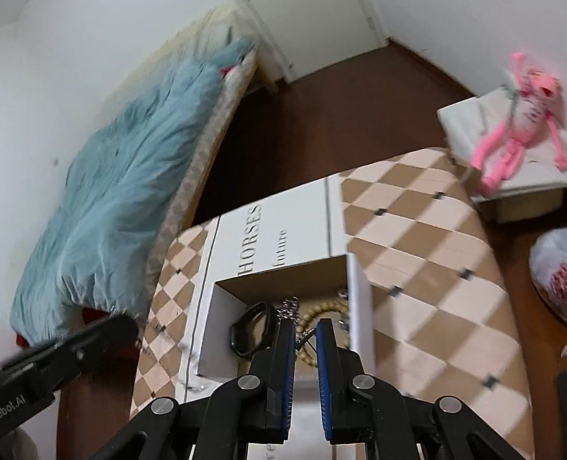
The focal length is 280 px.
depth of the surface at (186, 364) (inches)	14.5
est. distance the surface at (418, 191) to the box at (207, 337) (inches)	12.9
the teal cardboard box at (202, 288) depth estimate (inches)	Not visible
